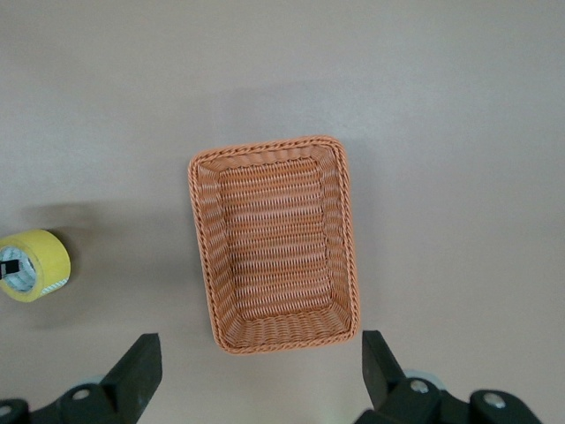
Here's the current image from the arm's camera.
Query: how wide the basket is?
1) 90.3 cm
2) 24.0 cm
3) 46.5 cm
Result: 2) 24.0 cm
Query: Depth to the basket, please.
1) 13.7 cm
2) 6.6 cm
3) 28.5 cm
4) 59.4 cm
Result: 4) 59.4 cm
